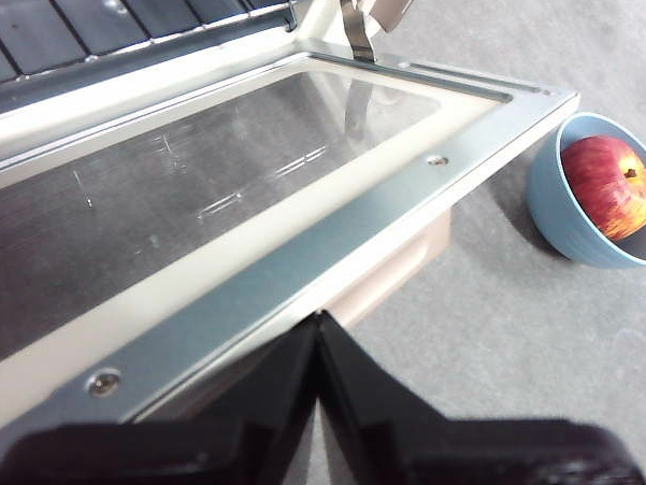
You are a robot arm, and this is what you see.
Relative to the end effector, the apple falls on the right.
Relative to the end effector, the bowl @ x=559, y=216 falls on the right.
In the gripper's forward direction, the gap from the tips to the apple measures 22 cm.
The camera is separated from the bowl by 34 cm.
